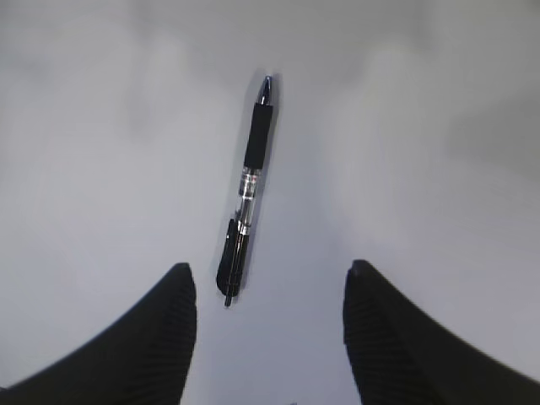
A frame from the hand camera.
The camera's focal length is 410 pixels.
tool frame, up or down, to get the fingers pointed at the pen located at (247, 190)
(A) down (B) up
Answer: A
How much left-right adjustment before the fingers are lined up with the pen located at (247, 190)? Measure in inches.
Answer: 0.4 in left.
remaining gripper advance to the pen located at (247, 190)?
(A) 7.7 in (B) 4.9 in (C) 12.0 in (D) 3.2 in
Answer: B
